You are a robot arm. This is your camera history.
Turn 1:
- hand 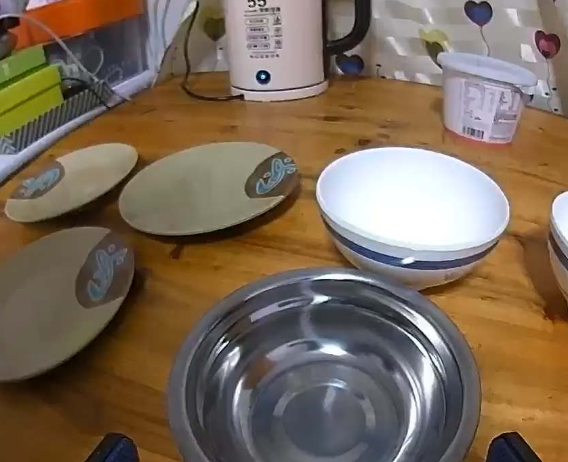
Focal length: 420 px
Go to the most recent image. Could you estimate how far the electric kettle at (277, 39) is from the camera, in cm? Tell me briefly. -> 52.0 centimeters.
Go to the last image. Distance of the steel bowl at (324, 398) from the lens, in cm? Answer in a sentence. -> The camera is 19.0 centimeters from the steel bowl at (324, 398).
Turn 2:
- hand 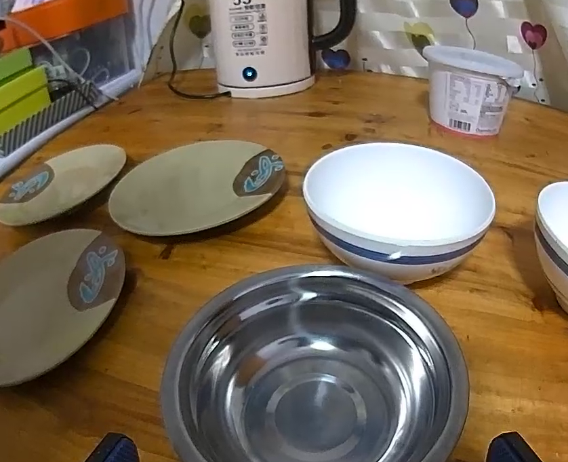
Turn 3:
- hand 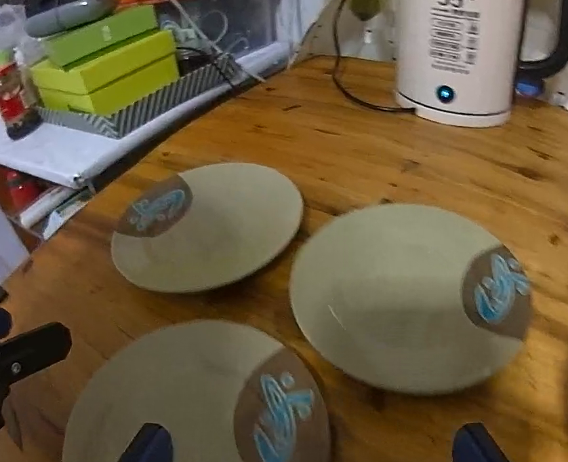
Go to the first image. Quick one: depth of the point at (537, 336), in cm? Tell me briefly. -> Around 21.2 centimeters.
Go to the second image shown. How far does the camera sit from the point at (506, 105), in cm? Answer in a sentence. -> Its depth is about 42.0 centimeters.
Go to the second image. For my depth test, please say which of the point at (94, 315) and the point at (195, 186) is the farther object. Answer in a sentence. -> That's the point at (195, 186).
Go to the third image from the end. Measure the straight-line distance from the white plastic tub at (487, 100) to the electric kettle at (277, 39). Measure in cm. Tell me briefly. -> Somewhere around 27.8 centimeters.
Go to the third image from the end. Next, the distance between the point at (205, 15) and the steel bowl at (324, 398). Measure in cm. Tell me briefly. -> ~77.5 centimeters
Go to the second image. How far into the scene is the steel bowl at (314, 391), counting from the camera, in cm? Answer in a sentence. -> That's 19.5 centimeters.
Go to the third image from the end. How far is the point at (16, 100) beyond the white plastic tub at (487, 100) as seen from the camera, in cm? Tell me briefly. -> 16.9 centimeters, approximately.
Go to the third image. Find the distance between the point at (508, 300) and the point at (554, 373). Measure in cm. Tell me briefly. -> About 5.4 centimeters apart.
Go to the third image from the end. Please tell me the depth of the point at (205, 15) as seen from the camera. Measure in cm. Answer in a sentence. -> It's 74.1 centimeters away.
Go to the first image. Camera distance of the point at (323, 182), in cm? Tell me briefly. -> Approximately 24.4 centimeters.
